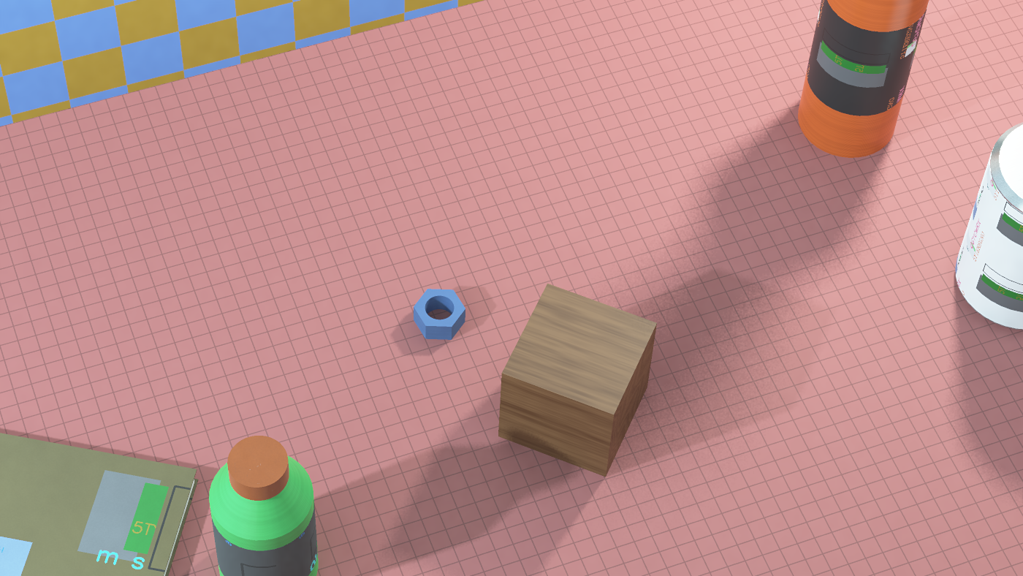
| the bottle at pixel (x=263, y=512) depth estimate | 1.16 meters. |
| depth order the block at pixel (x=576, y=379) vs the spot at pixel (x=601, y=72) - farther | The spot at pixel (x=601, y=72). |
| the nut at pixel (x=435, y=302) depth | 1.34 meters. |
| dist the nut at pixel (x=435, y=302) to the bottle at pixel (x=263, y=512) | 0.22 meters. |
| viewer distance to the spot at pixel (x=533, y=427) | 1.27 meters. |
